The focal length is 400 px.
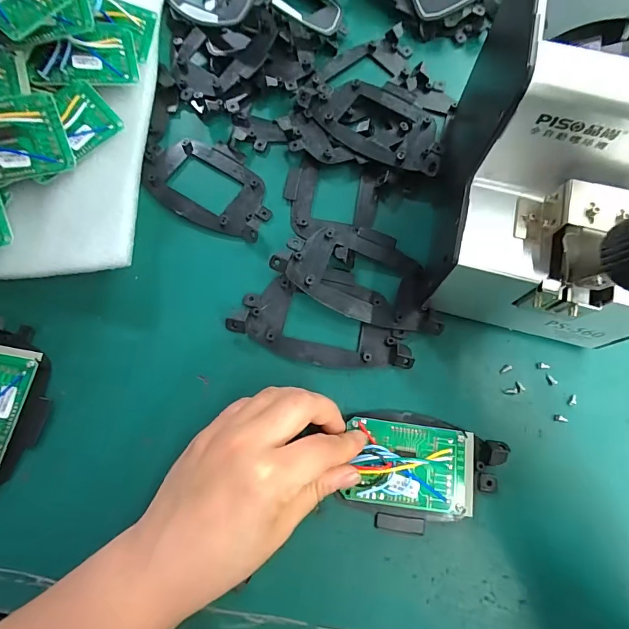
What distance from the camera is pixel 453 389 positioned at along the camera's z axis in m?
0.28

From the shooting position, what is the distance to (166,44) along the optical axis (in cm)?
35.9

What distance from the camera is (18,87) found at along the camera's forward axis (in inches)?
10.90

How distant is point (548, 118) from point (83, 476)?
342 millimetres

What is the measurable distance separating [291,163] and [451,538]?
29.2 cm

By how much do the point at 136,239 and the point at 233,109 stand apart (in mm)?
141

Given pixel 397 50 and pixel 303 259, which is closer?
pixel 303 259

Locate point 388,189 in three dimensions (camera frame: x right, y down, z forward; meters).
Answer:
(0.059, -0.100, 0.321)

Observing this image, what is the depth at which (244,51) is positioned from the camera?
34.3 cm

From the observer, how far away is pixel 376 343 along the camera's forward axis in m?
0.28

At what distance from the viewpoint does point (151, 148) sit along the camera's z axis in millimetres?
325

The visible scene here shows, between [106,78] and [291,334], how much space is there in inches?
9.60

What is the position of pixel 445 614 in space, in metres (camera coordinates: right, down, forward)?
(0.077, 0.177, 0.237)

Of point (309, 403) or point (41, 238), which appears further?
point (41, 238)

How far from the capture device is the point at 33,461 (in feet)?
0.87

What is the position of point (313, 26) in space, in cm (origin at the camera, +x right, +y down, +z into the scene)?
(-0.1, -25.4, 35.5)

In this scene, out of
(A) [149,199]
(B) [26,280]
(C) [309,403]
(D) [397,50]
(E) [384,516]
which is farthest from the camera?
(D) [397,50]

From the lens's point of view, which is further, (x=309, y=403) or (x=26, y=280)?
(x=26, y=280)

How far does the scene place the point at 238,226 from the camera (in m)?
0.31

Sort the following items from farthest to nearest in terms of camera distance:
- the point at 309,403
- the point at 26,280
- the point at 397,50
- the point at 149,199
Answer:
the point at 397,50
the point at 149,199
the point at 26,280
the point at 309,403

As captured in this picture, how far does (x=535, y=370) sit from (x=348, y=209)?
17.9cm

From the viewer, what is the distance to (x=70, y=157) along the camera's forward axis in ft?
0.94

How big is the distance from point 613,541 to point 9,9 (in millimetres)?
509
